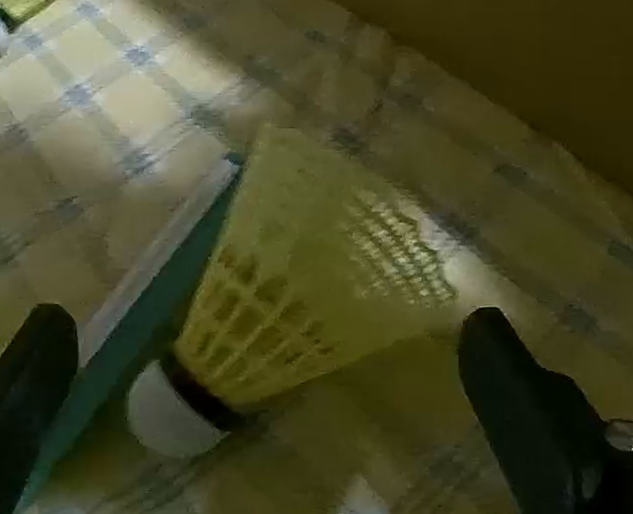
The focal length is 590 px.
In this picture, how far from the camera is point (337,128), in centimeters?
approximately 20.0 cm

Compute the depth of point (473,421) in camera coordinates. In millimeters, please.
approximately 150 mm

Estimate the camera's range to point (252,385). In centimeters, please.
approximately 13.5 cm

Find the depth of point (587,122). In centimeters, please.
approximately 17.6 cm

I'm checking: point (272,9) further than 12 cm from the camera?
yes

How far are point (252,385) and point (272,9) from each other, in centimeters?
approximately 16.7 cm

